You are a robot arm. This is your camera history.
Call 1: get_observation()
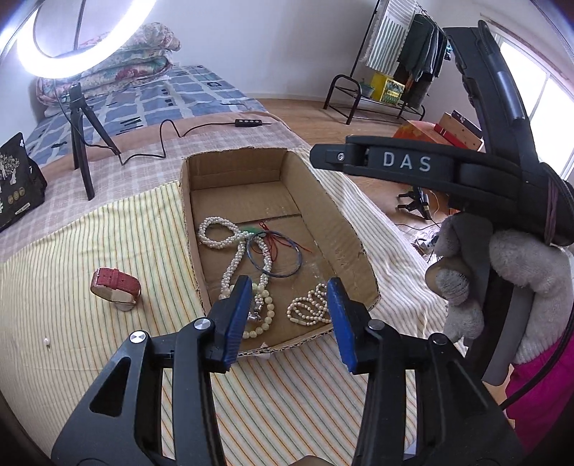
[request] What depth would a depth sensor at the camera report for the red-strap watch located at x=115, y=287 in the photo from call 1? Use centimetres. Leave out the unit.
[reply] 15.3
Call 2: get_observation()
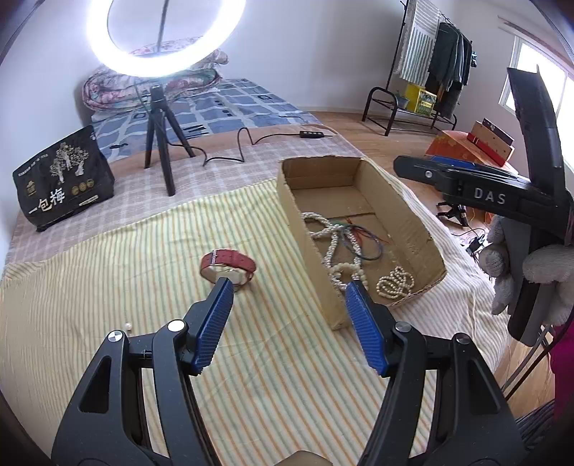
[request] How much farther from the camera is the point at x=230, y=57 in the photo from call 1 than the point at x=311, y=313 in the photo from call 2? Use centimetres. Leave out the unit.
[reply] 97.7
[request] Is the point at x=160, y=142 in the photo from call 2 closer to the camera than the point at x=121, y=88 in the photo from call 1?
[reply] Yep.
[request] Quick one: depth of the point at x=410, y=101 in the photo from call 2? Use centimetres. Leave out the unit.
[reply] 164.0
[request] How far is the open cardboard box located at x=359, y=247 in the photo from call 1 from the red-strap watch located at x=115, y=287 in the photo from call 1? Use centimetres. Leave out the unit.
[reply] 25.8
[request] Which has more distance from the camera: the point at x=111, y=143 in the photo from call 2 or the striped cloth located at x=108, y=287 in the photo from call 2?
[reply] point at x=111, y=143 in the photo from call 2
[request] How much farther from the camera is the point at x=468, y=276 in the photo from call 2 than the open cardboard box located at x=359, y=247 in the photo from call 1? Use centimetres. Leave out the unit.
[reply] 5.7
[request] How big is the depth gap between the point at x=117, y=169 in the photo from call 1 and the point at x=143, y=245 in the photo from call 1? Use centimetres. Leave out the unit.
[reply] 7.5
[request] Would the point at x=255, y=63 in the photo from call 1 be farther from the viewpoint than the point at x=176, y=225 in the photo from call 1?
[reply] Yep.
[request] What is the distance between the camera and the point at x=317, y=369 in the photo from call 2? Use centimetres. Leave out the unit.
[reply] 19.6
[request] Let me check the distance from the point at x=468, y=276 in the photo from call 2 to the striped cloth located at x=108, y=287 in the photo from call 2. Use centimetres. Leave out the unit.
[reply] 57.7
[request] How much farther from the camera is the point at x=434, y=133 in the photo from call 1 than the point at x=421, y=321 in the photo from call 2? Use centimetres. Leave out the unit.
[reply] 108.3
